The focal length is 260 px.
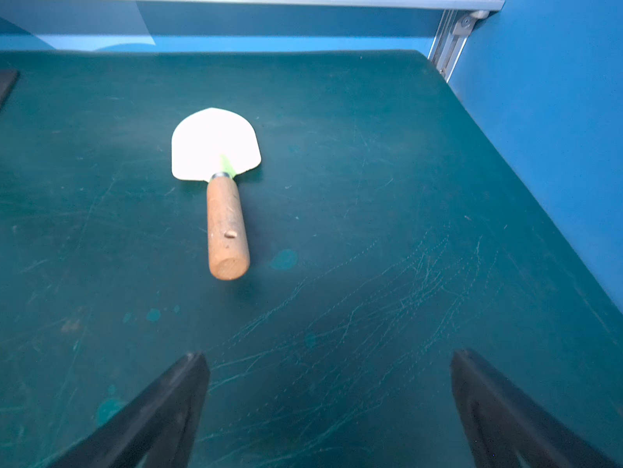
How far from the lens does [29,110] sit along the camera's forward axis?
284mm

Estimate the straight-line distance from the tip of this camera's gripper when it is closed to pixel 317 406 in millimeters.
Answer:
72

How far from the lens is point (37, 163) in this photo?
0.244 metres

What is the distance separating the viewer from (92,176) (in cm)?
24.0

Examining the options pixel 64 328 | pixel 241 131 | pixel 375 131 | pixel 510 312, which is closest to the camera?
pixel 64 328

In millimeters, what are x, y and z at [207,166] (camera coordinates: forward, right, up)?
(246, -95, 58)

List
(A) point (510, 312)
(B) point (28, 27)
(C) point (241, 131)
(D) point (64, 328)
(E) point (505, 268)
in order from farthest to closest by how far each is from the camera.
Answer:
(B) point (28, 27)
(C) point (241, 131)
(E) point (505, 268)
(A) point (510, 312)
(D) point (64, 328)

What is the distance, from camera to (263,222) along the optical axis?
0.220m

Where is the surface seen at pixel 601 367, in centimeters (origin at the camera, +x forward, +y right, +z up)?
(17.2, 19.9, -8.5)

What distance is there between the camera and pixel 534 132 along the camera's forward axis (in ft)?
0.914

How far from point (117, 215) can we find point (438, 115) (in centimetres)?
36.5

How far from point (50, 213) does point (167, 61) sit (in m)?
0.246

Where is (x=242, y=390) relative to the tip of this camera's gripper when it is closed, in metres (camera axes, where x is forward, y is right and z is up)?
(0.059, -0.044, -0.036)

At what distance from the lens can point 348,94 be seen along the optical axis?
34.1 centimetres

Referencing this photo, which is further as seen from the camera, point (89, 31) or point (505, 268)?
point (89, 31)

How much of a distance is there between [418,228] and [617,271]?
0.170 metres

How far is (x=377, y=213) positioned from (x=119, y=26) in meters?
0.414

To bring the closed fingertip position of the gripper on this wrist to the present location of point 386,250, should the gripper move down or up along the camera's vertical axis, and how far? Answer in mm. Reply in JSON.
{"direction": "up", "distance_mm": 36}

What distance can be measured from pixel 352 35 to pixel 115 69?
33.1 centimetres

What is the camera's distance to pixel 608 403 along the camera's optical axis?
16.1 cm

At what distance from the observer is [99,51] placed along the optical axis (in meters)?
0.363

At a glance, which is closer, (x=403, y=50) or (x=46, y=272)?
(x=46, y=272)

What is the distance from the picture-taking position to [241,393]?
0.155 metres

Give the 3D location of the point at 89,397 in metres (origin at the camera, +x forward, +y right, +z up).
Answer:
(0.150, -0.121, -0.083)

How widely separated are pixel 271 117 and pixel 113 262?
0.673 ft

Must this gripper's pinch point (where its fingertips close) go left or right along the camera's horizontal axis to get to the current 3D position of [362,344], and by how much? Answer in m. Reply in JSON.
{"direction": "right", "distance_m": 0.029}

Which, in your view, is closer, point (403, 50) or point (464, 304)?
point (464, 304)
